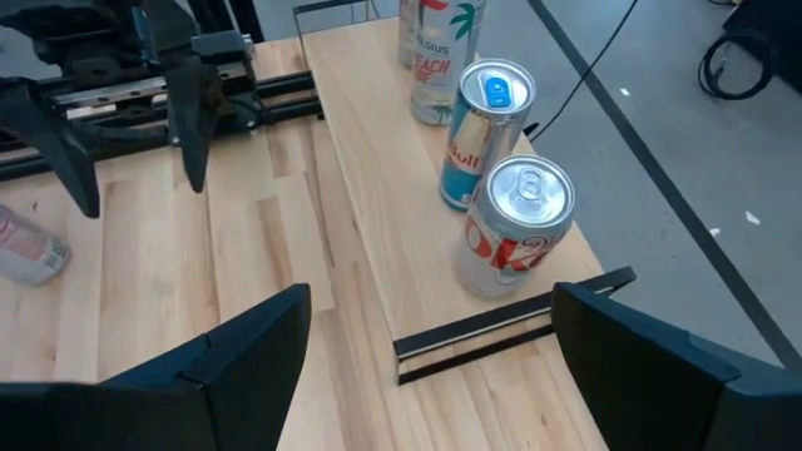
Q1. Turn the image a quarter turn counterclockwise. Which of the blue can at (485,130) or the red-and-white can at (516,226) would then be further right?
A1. the red-and-white can

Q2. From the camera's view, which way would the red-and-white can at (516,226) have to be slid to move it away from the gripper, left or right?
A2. right

